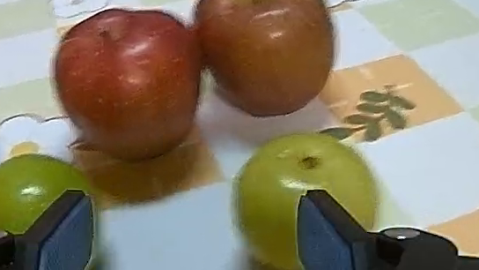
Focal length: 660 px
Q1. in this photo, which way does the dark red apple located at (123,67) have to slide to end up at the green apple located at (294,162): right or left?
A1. right

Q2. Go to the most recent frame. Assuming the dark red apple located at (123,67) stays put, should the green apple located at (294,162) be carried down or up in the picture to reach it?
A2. up

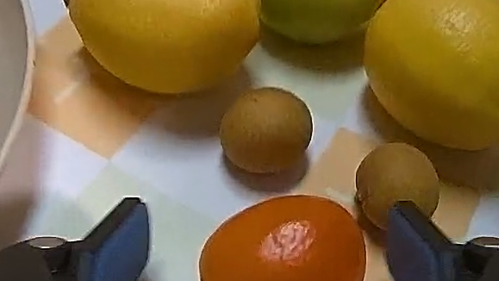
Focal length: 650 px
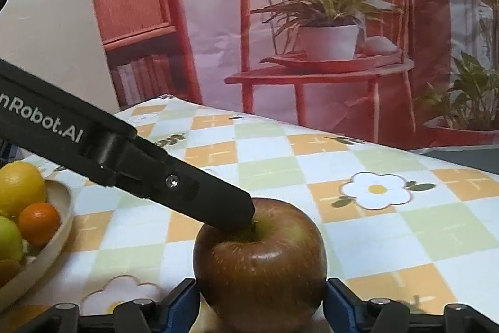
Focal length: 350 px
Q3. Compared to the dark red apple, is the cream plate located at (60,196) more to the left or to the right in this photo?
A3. left

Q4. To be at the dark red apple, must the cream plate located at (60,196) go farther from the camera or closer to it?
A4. closer

